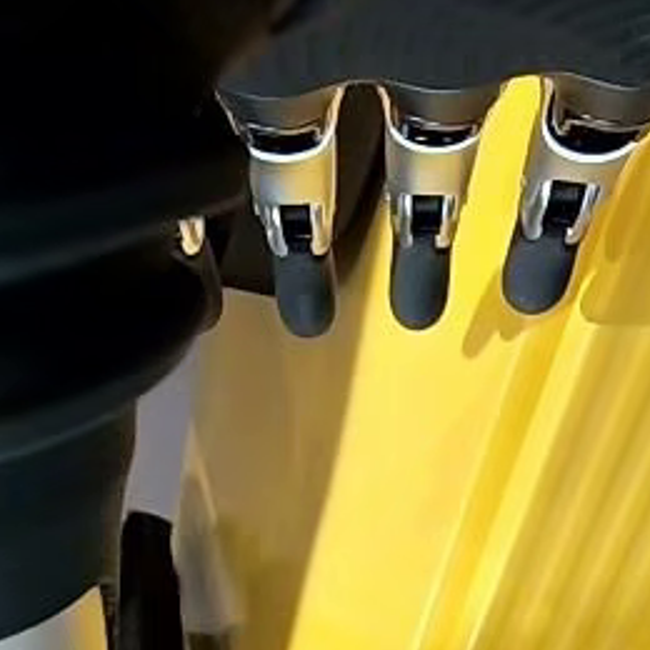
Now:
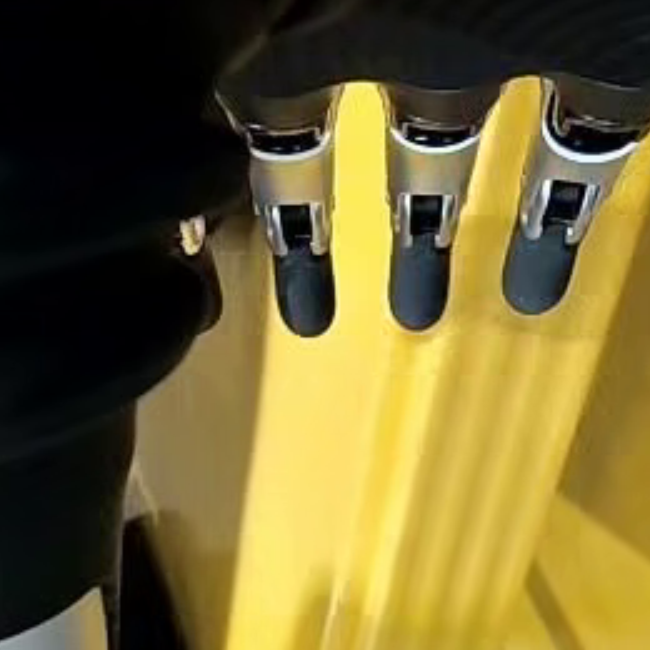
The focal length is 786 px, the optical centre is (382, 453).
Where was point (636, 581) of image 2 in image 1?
out of view
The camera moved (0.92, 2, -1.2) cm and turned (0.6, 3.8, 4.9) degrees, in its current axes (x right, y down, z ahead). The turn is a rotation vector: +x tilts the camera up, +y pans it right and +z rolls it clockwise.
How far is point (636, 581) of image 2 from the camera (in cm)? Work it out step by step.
Same point in image 1: out of view, so can't triangulate
Depth by eye ≈ 58.3 cm
